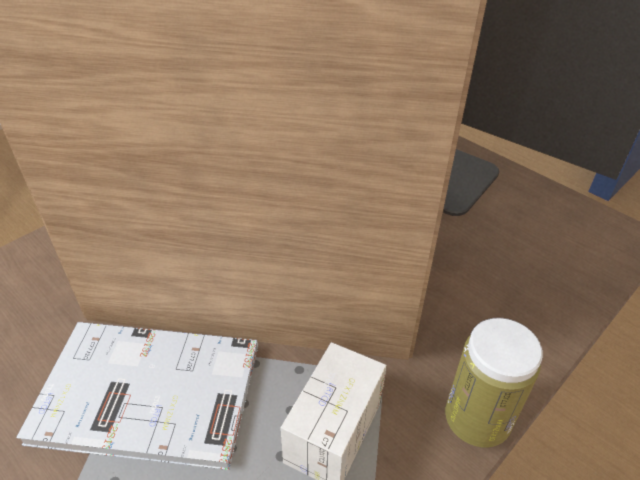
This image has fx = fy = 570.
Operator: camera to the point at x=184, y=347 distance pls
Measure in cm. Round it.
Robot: 72 cm
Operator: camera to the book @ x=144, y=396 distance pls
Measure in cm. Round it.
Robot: 67 cm
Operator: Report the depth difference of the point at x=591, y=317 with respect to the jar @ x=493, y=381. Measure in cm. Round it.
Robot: 23 cm
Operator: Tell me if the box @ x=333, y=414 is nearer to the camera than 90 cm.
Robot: Yes
